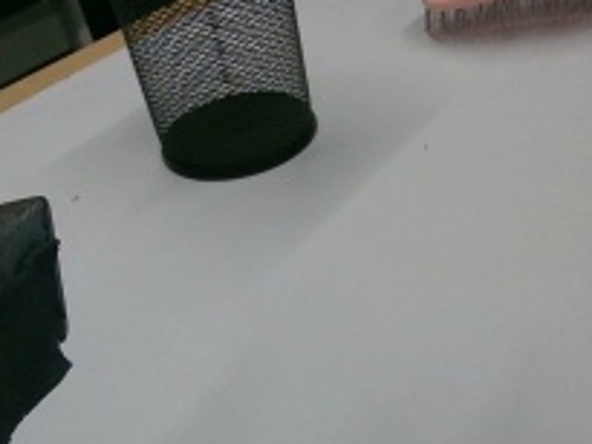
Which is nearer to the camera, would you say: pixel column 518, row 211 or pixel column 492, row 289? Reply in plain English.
Between pixel column 518, row 211 and pixel column 492, row 289, the one closer to the camera is pixel column 492, row 289.
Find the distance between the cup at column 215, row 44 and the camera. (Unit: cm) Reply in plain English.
The distance from the camera to the cup at column 215, row 44 is 27.1 cm.
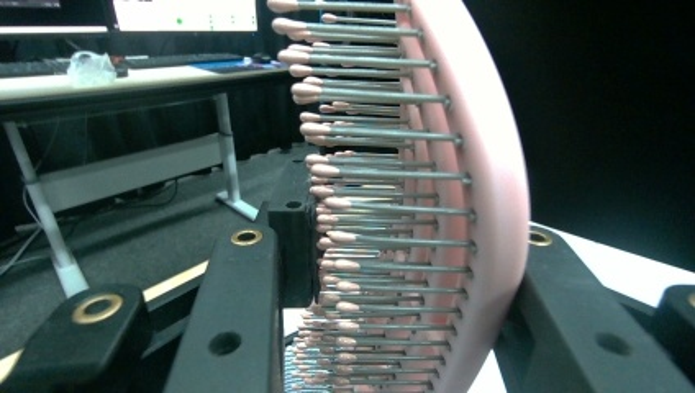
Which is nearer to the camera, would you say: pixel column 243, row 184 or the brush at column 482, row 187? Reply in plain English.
Between pixel column 243, row 184 and the brush at column 482, row 187, the one closer to the camera is the brush at column 482, row 187.
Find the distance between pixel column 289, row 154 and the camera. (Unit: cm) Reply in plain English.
The distance from the camera to pixel column 289, row 154 is 251.1 cm.
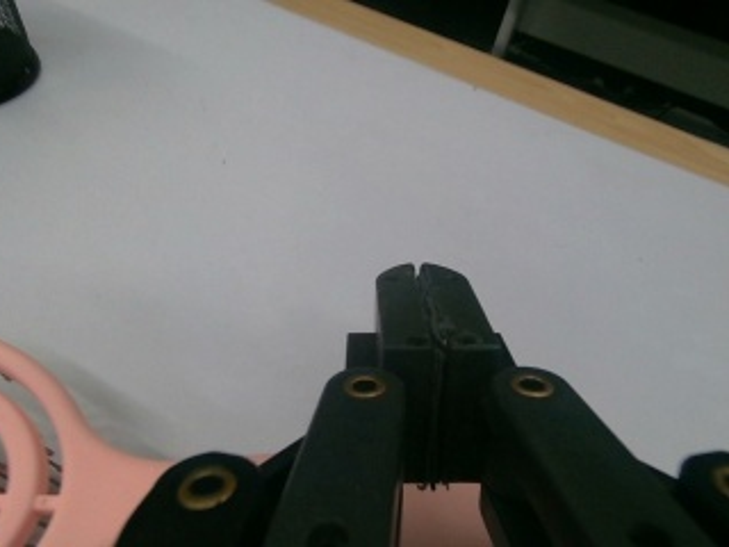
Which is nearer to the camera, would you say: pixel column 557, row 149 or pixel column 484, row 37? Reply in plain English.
Between pixel column 557, row 149 and pixel column 484, row 37, the one closer to the camera is pixel column 557, row 149.
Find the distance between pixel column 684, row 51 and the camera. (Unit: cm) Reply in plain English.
The distance from the camera to pixel column 684, row 51 is 134.8 cm.
